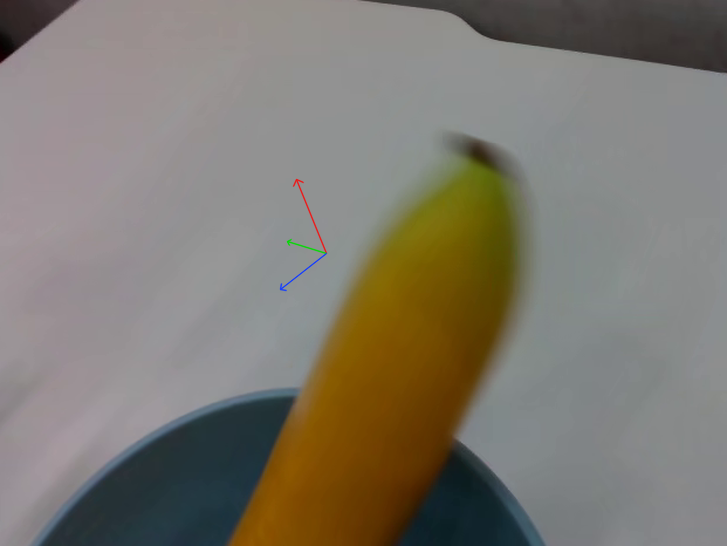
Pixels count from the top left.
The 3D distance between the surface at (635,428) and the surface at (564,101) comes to 22.1 centimeters.
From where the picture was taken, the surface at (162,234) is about 44.5 centimeters away.
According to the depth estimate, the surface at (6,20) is 91.6 centimeters from the camera.
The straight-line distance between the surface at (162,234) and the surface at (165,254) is 2.0 centimeters.
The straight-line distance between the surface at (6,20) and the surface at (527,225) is 82.1 centimeters.
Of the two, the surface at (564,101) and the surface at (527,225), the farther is the surface at (564,101).
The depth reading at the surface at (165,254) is 43.1 centimeters.
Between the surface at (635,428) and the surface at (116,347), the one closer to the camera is the surface at (635,428).
